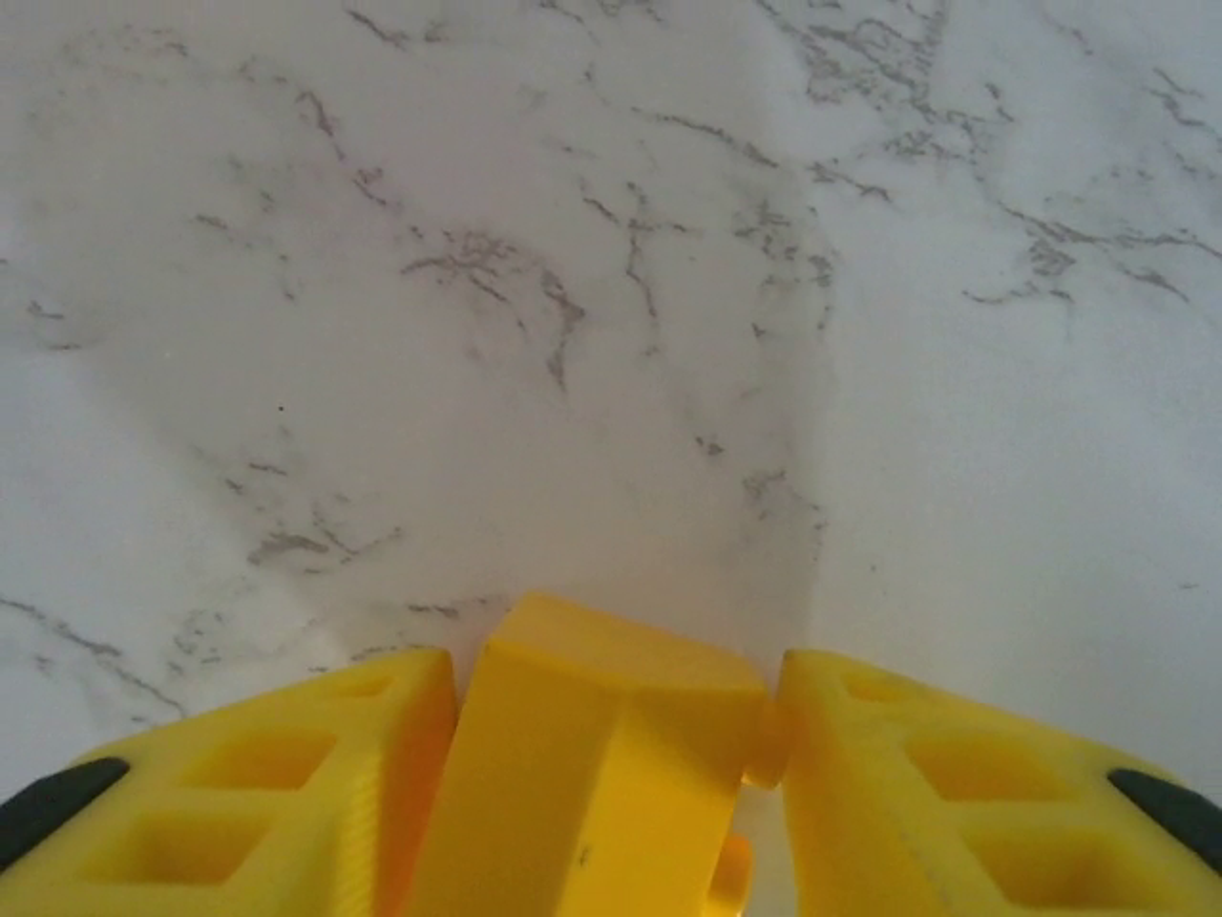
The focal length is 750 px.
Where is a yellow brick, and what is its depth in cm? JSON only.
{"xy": [573, 765], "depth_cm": 7.0}
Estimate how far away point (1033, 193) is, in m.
0.10
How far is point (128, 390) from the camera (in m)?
0.10
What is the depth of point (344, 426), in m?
0.10
